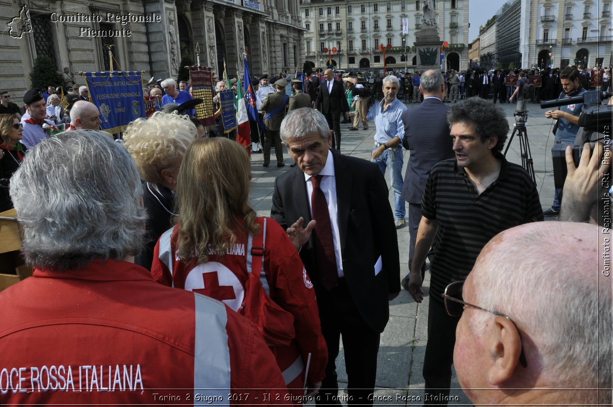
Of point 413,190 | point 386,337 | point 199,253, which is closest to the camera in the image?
point 199,253

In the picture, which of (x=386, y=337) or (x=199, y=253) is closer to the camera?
(x=199, y=253)

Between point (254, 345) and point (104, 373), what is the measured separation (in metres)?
0.37

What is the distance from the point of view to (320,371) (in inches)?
76.7

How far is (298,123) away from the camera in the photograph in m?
2.36

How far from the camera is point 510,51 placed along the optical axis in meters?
68.5

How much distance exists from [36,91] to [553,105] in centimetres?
687

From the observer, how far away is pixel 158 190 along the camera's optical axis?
2.26 meters

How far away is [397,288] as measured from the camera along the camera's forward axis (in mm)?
2605

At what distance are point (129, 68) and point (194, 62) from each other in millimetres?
4491

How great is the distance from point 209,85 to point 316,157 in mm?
7893

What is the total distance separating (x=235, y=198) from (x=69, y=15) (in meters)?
20.1

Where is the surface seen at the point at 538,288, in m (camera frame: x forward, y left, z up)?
(0.88, -0.48, -0.18)

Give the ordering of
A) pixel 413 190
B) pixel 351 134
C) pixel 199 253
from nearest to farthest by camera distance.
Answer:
pixel 199 253 < pixel 413 190 < pixel 351 134

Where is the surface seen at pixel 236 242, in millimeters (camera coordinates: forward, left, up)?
(1644, 270, -150)

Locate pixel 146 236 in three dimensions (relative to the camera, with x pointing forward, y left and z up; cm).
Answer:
(225, 85, -18)

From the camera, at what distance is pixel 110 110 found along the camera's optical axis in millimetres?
7148

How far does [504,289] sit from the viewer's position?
0.95 meters

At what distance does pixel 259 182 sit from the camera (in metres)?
8.67

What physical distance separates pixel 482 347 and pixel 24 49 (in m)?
19.6

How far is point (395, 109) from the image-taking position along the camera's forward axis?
18.3 ft

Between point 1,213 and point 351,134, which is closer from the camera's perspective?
point 1,213

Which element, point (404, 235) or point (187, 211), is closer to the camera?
point (187, 211)
